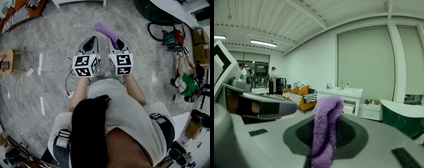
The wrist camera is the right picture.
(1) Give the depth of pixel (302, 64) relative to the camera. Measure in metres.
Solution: Maybe 2.76 meters.
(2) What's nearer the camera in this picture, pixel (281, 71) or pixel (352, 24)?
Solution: Pixel (352, 24) is in front.
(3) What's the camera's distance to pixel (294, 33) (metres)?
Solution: It's about 2.17 meters away.
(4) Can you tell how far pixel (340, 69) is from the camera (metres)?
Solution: Depth: 1.79 meters.
